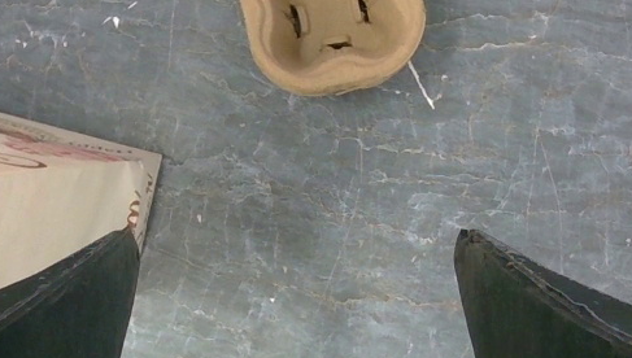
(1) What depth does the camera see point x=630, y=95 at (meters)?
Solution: approx. 0.399 meters
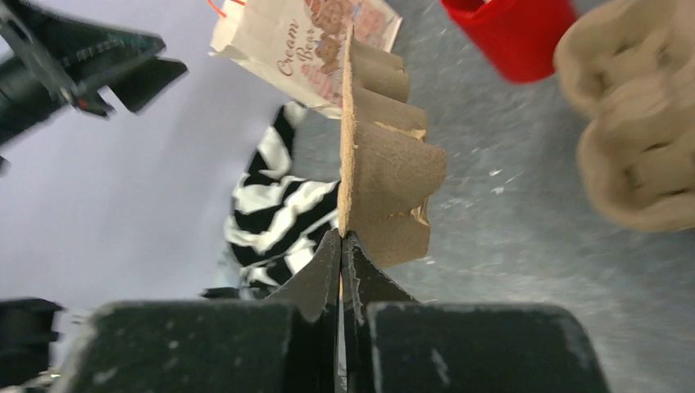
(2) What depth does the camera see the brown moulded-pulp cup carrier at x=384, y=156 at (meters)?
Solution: approx. 0.138 meters
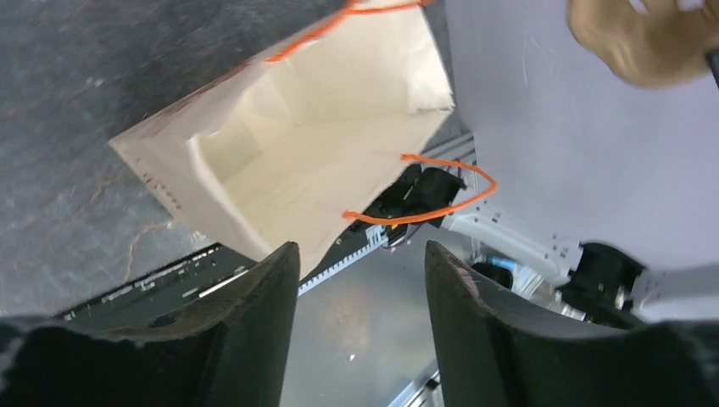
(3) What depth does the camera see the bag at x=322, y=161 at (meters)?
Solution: approx. 0.373 meters
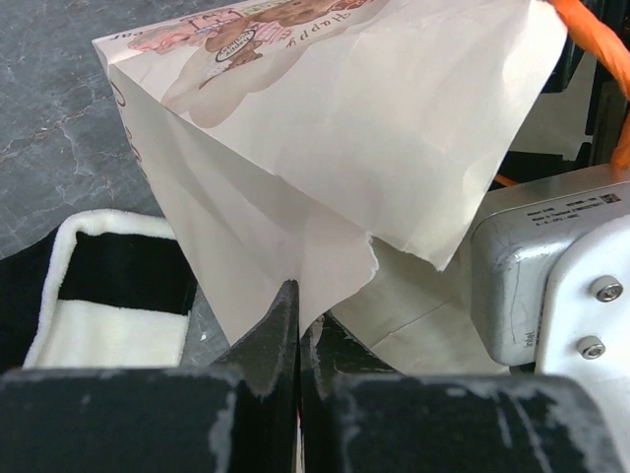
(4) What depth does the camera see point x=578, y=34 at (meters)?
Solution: approx. 0.095 meters
